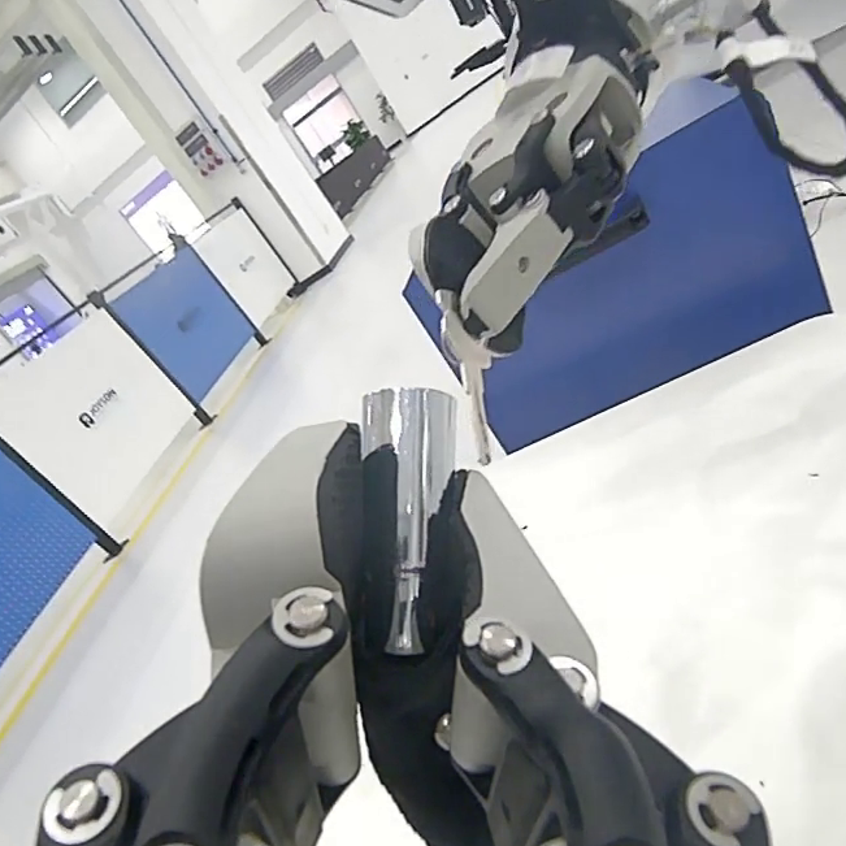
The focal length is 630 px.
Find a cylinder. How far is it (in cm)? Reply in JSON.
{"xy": [415, 423], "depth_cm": 12.3}
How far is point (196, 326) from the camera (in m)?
4.932
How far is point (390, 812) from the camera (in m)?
0.419
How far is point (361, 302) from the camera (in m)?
4.626
